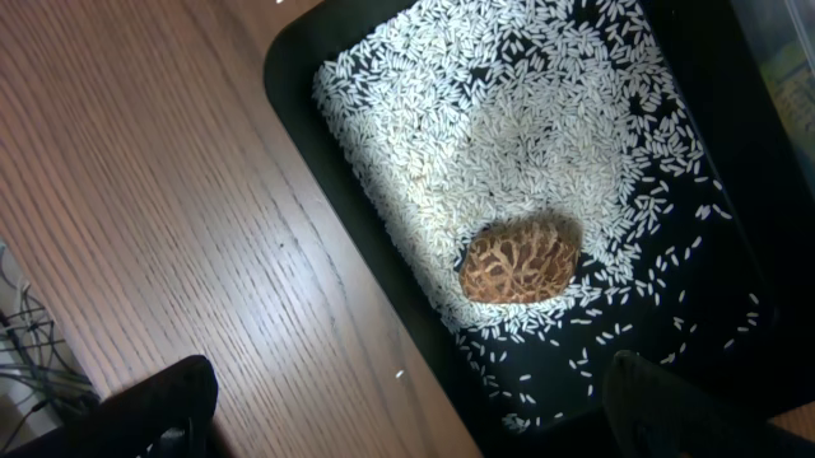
### I need the approach-axis distance from the fingertips to the shallow black tray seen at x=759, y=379. In centimeters, please. A rough figure will do.
Approximately 9 cm.

### Give me the in-plane correction for aiming the gripper at the shallow black tray. In centimeters, please. A rough figure will do.
Correction is 19 cm right and 10 cm down.

